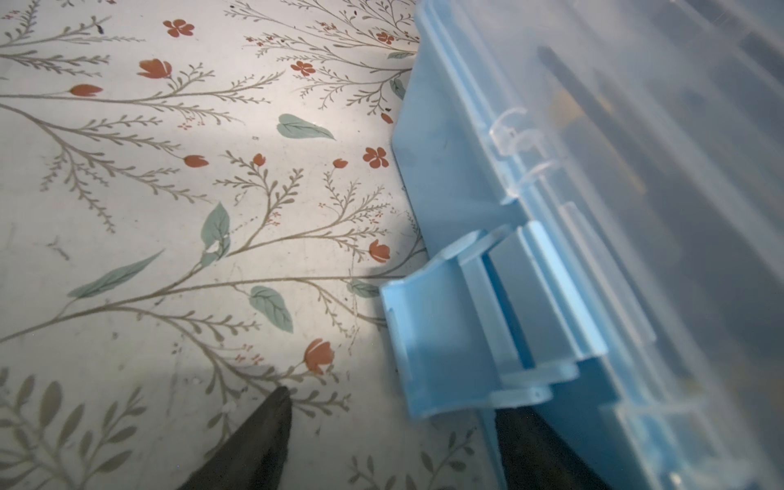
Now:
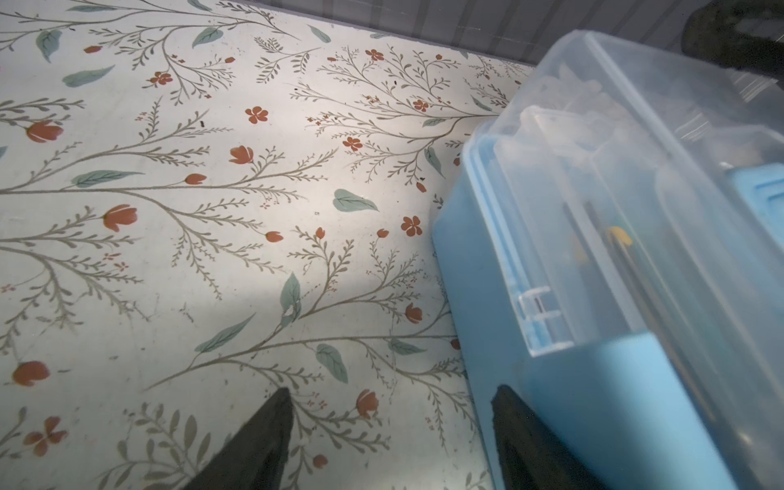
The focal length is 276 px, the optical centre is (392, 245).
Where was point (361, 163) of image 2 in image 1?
[314, 89]
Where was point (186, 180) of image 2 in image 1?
[72, 91]
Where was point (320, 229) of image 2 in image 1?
[259, 156]
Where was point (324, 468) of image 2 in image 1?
hidden
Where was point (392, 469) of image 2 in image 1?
[352, 434]
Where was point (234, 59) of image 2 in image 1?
out of view
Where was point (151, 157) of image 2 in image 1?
[20, 60]
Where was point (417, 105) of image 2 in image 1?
[381, 37]
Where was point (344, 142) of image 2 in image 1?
[293, 66]
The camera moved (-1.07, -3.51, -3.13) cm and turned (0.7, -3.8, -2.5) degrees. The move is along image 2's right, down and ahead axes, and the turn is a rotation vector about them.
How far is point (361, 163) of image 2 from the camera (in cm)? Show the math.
In image 1: (314, 89)
Lens distortion: small, but non-square pixels can throw off triangulation
Depth by eye ≈ 21.5 cm
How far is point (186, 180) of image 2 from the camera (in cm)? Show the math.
In image 1: (72, 91)
Lens distortion: small, but non-square pixels can throw off triangulation
Depth by eye ≈ 17.2 cm
